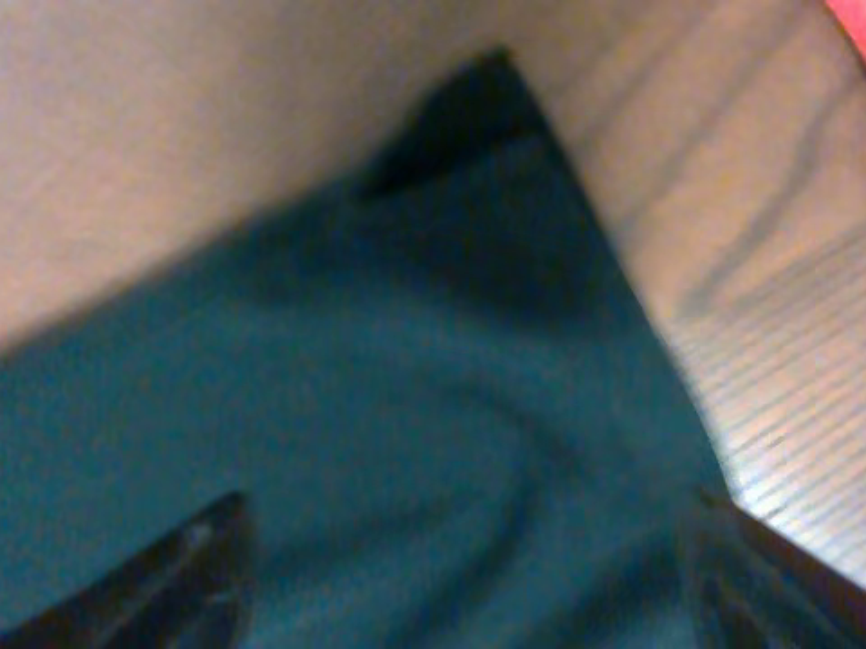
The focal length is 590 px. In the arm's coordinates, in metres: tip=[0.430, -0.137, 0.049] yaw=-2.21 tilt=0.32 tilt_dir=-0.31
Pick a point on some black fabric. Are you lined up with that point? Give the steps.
Black fabric: at (390, 368)
Spot straight below the gripper: (486, 434)
Gap right in the image ≈ -0.025 m
Gap up in the image ≈ 0.017 m
Image right, in the arm's axes = (cos(yaw), sin(yaw)) = (cos(-2.21), sin(-2.21)) = (-0.597, -0.803)
Image up, in the arm's axes = (-sin(yaw), cos(yaw)) = (0.803, -0.597)
Move = gap right × image right + gap up × image up = -0.025 × (-0.597, -0.803) + 0.017 × (0.803, -0.597) = (0.029, 0.010) m
New position = tip + move = (0.430, -0.137) + (0.029, 0.010) = (0.459, -0.127) m
Length of the move = √(0.029² + 0.010²) = 0.031 m
Lined up (within 0.02 m)? 0.031 ≥ 0.02, so no
